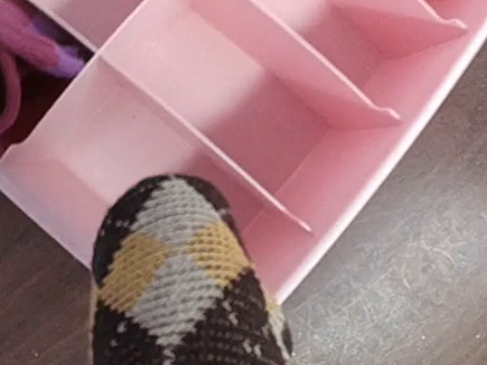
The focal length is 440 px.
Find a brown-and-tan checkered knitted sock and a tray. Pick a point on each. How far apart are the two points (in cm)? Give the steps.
Brown-and-tan checkered knitted sock: pixel (192, 346), depth: about 7.0 cm
Tray: pixel (279, 37), depth: about 18.3 cm
Offset in the image plane: about 10.8 cm
Depth offset = 18.3 - 7.0 = 11.3 cm
Straight-line distance = sqrt(offset in the image plane^2 + depth offset^2) = sqrt(10.8^2 + 11.3^2) = 15.6 cm
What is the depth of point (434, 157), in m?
0.245
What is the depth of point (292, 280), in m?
0.160
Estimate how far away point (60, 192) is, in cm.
20.0
